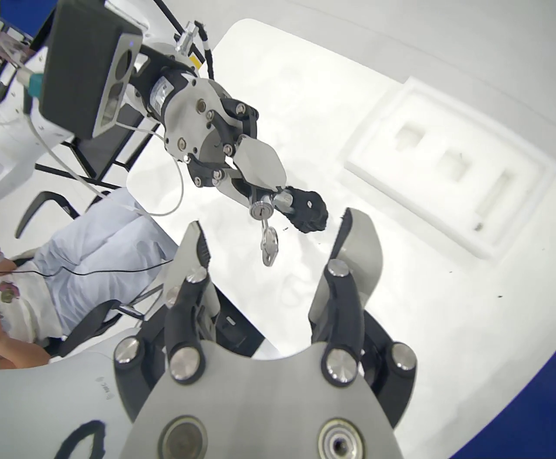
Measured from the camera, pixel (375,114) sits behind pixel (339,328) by 36.4 cm.
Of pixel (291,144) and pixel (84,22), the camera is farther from pixel (291,144).
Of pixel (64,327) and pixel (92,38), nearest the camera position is pixel (92,38).
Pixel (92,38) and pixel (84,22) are 0.8 cm apart.
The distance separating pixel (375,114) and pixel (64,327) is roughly 111.7 cm.
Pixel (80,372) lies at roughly 28.8 cm from the camera.
